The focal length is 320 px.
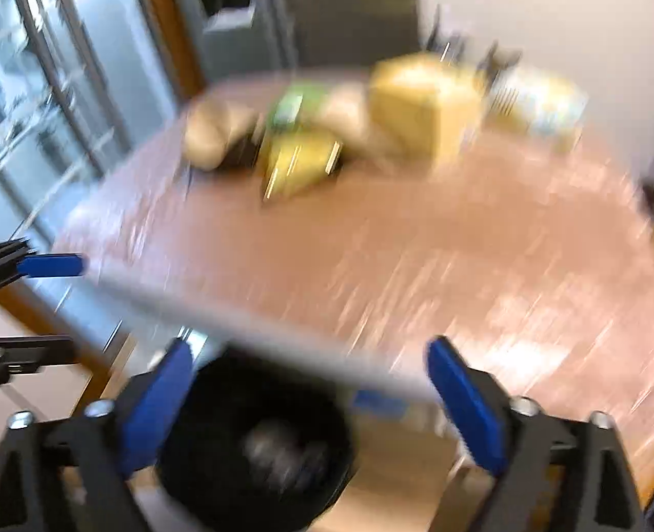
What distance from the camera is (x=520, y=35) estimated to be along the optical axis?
105.0 cm

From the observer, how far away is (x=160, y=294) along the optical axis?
0.211 metres

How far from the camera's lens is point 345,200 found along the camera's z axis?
0.891 ft

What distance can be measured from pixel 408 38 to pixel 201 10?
2.591 feet

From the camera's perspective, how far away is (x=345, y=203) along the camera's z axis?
26.9cm

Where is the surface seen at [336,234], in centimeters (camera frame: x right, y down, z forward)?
(0.8, -2.5, 24.8)

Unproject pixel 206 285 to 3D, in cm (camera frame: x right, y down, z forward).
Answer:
(-9.3, 1.6, 23.3)

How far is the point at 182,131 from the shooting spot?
1.428 feet

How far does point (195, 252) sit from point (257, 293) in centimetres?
7.8

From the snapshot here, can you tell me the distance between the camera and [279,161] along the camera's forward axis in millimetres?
281

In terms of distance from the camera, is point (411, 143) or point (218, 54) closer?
point (411, 143)

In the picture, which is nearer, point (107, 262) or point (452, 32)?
point (107, 262)

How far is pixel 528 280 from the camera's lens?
196 millimetres

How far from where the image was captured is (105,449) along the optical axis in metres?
0.051

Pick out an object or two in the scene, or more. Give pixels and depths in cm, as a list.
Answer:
- yellow packet (302, 160): 27.5 cm

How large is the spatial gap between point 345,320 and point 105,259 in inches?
10.05

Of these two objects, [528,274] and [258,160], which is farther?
[258,160]

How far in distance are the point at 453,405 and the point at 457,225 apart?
18.0cm
